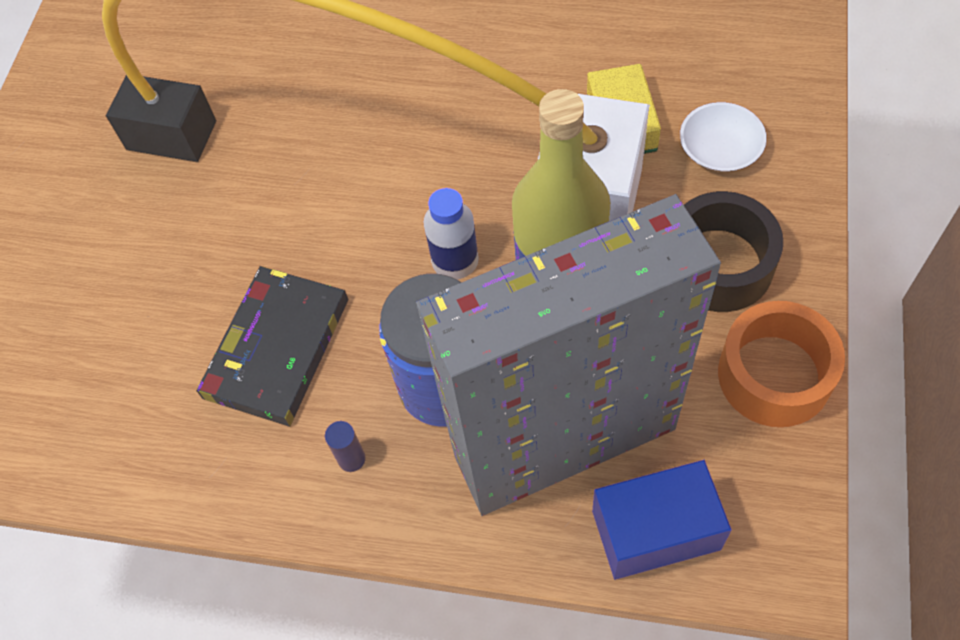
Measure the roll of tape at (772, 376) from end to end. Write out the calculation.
Real span ≈ 11.0 cm
Edges: (751, 420), (808, 307)
Apparent span = √((808 − 751)² + (420 − 307)²) = 127 px
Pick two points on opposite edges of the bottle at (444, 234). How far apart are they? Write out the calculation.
Real span ≈ 4.3 cm
Edges: (426, 237), (474, 230)
Apparent span = √((474 − 426)² + (237 − 230)²) = 49 px
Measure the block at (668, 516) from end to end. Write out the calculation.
Real span ≈ 9.8 cm
Edges: (600, 535), (720, 502)
Apparent span = √((720 − 600)² + (535 − 502)²) = 124 px
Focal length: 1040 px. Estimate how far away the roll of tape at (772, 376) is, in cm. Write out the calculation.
Depth = focal length × real span / apparent span = 1040 × 11.0 / 127 = 90.1 cm
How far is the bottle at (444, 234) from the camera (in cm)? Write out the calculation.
Depth = focal length × real span / apparent span = 1040 × 4.3 / 49 = 91.3 cm
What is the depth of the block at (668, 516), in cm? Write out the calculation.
Depth = focal length × real span / apparent span = 1040 × 9.8 / 124 = 82.2 cm
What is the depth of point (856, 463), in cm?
160.2
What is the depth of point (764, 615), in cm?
82.9
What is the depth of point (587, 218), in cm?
77.5
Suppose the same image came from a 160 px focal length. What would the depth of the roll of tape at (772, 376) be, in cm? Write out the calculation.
Depth = focal length × real span / apparent span = 160 × 11.0 / 127 = 13.9 cm
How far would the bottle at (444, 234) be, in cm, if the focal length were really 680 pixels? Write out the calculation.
Depth = focal length × real span / apparent span = 680 × 4.3 / 49 = 59.7 cm
